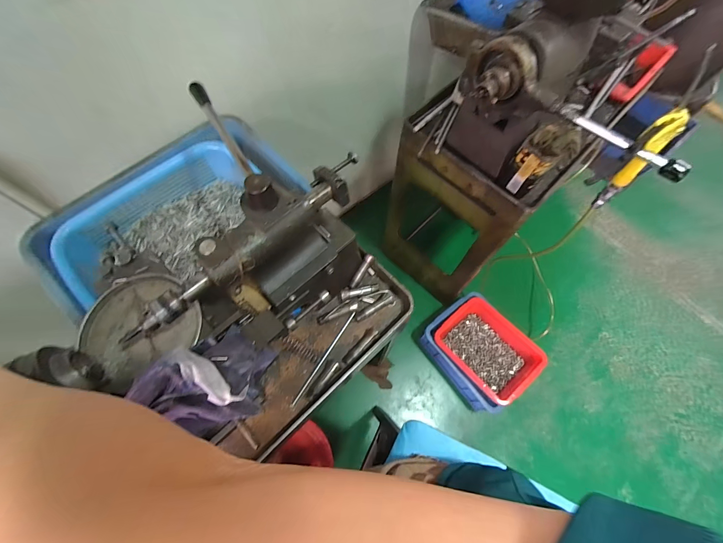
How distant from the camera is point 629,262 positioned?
1.423 meters

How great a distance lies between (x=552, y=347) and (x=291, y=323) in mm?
1218

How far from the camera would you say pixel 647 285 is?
1386 millimetres

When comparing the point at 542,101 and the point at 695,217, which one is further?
the point at 695,217

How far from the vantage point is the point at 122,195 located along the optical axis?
55.7cm

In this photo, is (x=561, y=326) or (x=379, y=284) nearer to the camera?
(x=379, y=284)

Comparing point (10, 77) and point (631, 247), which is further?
point (631, 247)

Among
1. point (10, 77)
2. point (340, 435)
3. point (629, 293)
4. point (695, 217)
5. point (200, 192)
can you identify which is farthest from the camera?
point (695, 217)

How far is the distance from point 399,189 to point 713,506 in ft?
4.979

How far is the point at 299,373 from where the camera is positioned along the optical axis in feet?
1.824

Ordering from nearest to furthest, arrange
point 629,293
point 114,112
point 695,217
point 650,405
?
1. point 114,112
2. point 650,405
3. point 629,293
4. point 695,217

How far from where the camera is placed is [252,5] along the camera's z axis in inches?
21.76

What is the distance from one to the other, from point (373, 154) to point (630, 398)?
4.454 feet

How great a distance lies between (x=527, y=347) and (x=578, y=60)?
2.759 ft

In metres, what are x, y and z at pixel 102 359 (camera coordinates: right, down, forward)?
(-0.317, 0.107, 0.383)

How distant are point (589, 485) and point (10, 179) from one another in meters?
1.726

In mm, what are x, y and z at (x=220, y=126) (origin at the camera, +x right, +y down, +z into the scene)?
(-176, -181, 392)

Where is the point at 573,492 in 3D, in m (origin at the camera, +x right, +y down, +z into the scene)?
(0.719, 0.750, 1.065)

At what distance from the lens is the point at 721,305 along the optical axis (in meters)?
1.427

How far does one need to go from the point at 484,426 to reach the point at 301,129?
3.907ft

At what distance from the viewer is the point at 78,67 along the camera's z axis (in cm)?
46.8

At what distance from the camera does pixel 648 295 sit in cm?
137.3

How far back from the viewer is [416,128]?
0.741 meters
